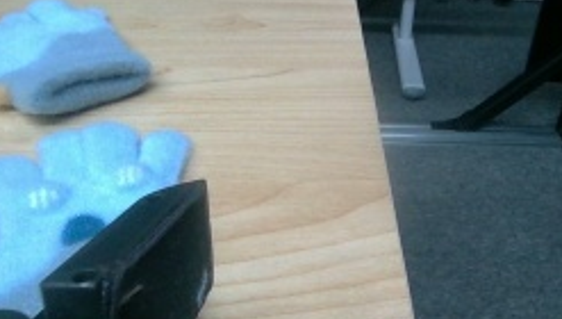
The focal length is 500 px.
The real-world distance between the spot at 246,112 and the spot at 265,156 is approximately 36 millimeters.
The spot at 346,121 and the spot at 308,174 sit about 44 millimeters from each other.
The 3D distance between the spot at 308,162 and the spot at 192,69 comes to 103 millimeters.
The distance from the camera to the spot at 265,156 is 213 millimeters.
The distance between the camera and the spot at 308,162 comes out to 208 millimeters.
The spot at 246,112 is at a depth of 241 millimeters.
